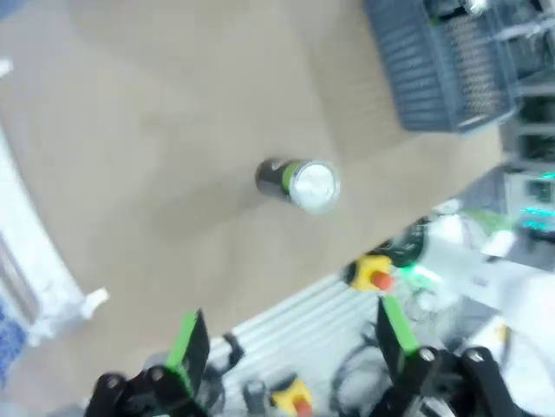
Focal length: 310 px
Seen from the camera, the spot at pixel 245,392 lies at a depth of 64.5cm.
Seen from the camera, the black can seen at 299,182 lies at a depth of 32.2cm.
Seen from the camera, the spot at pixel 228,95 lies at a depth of 39.8cm.
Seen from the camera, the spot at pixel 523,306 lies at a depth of 47.5cm.
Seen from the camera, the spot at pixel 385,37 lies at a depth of 43.2cm.
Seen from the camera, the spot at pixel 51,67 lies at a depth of 29.7cm.
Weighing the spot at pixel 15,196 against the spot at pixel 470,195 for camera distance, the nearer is the spot at pixel 15,196.
